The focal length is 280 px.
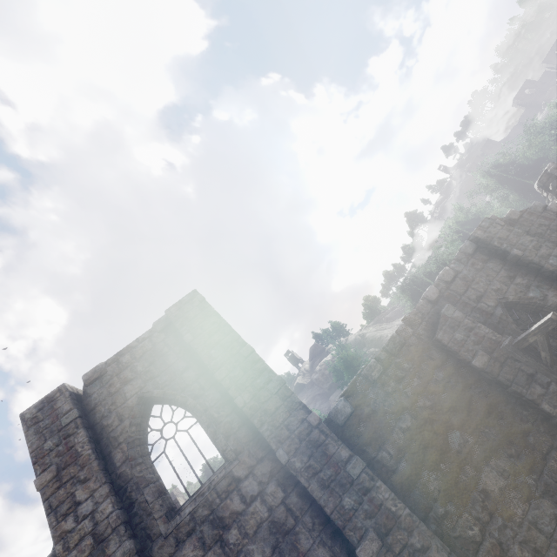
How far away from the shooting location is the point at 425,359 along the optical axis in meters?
8.08

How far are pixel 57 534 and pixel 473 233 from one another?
14737mm

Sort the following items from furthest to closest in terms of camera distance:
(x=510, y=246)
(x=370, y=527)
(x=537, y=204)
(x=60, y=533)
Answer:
(x=537, y=204) > (x=510, y=246) > (x=60, y=533) > (x=370, y=527)

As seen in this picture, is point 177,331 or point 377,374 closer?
point 377,374

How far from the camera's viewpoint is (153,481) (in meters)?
7.03

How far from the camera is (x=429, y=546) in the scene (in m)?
5.56

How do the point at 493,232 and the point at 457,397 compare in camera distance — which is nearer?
the point at 457,397

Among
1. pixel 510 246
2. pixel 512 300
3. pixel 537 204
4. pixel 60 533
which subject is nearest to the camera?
pixel 60 533

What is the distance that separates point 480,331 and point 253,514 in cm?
772

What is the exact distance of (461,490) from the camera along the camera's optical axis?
6.28 metres

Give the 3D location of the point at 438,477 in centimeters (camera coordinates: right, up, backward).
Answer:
(370, -461, -645)

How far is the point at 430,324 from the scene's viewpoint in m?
8.73

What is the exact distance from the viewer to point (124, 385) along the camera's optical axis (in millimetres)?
8391

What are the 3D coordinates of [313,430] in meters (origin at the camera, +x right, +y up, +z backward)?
(0.88, -3.80, -6.96)

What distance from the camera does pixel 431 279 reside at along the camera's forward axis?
40.8 meters

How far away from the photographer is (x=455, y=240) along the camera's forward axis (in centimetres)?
3319

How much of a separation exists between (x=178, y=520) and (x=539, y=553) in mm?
7573

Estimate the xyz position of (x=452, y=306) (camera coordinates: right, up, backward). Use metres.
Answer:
(5.41, -0.88, -8.63)

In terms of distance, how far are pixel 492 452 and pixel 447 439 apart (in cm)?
97

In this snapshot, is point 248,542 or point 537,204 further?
point 537,204

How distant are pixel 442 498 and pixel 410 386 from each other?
2409 millimetres

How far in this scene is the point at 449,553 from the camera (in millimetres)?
5480

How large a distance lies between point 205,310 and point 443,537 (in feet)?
26.8
